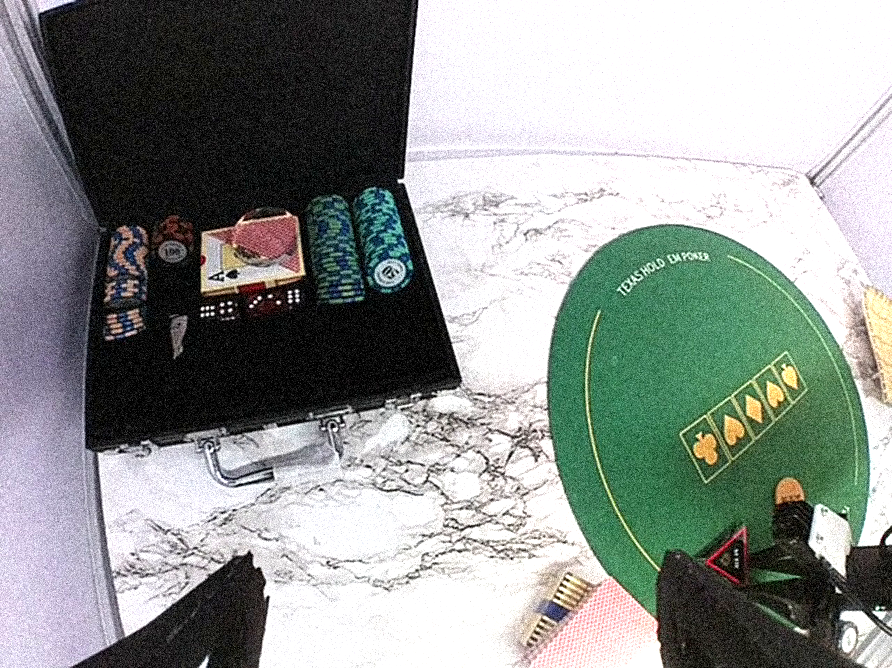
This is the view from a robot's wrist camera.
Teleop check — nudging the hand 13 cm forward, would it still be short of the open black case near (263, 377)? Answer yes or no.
yes

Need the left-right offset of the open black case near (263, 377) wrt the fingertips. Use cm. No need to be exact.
left 15 cm

